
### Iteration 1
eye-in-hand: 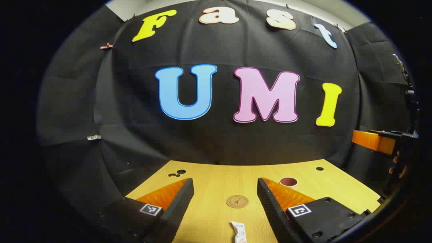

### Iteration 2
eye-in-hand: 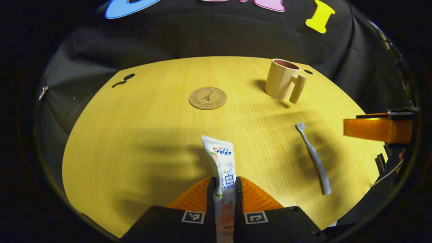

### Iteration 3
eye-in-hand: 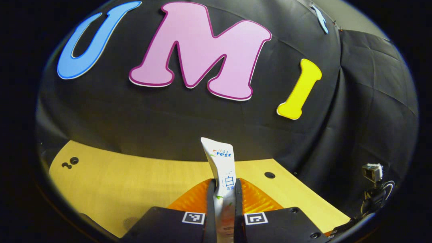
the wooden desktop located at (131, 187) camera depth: 275 millimetres
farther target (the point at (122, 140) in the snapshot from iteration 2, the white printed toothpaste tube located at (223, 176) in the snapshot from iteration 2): The point at (122, 140) in the snapshot from iteration 2
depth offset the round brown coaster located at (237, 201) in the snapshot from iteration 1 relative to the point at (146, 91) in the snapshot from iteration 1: -222 millimetres
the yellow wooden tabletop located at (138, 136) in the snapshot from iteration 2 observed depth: 215 millimetres
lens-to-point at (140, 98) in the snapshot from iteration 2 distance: 298 millimetres
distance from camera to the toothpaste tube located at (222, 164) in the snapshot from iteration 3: 130 millimetres
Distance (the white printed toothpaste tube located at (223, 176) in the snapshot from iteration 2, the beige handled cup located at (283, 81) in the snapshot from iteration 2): 269 millimetres
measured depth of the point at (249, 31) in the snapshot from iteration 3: 282 millimetres
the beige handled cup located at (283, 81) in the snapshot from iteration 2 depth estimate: 261 millimetres
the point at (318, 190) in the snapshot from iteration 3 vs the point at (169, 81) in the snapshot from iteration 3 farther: The point at (318, 190) in the snapshot from iteration 3
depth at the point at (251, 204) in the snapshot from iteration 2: 76 millimetres
